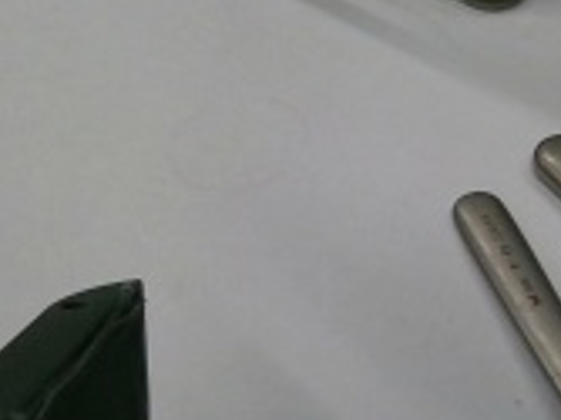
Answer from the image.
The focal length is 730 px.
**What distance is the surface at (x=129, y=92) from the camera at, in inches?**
9.2 inches

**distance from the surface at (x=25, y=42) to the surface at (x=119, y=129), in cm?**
6.8 centimetres

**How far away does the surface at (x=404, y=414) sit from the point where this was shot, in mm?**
141 millimetres

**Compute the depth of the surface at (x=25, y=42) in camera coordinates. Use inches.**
10.4 inches

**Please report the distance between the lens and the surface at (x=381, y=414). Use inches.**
5.6 inches

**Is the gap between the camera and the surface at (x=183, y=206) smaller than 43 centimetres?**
yes

